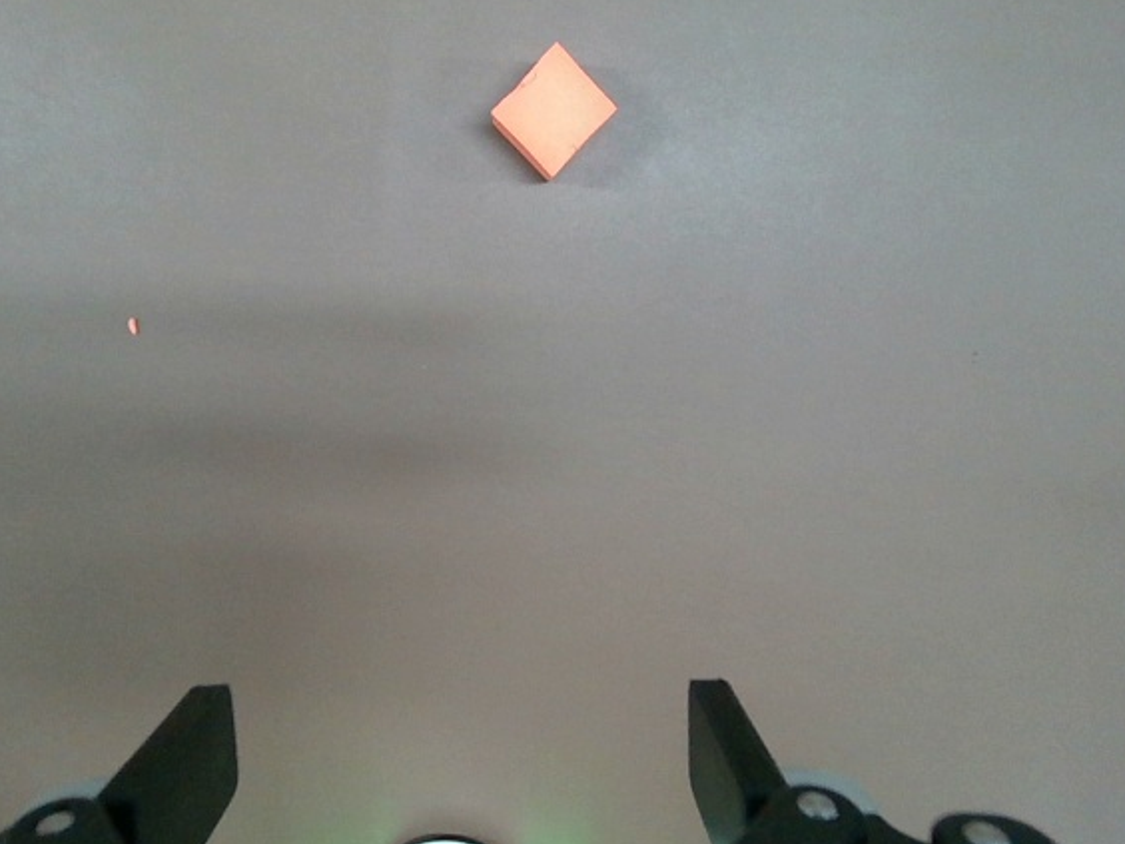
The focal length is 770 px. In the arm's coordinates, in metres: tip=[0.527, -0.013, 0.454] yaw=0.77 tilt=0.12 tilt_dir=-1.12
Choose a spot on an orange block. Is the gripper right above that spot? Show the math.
Orange block: at (555, 110)
Spot straight below the gripper: (516, 352)
Offset right in the picture ~ 0.028 m
Offset up in the picture ~ 0.174 m
Picture right, in the arm's axes = (cos(yaw), sin(yaw)) = (cos(0.77), sin(0.77)) = (0.718, 0.696)
Picture up, in the arm's axes = (-sin(yaw), cos(yaw)) = (-0.696, 0.718)
Move = offset right * picture right + offset up * picture up = 0.028 * (0.718, 0.696) + 0.174 * (-0.696, 0.718) = (-0.101, 0.144) m
Target = tip + move = (0.527, -0.013) + (-0.101, 0.144) = (0.426, 0.131) m
Length of the move = sqrt((-0.101)**2 + 0.144**2) = 0.176 m
Lined up (within 0.02 m)? 0.176 >= 0.02, so no
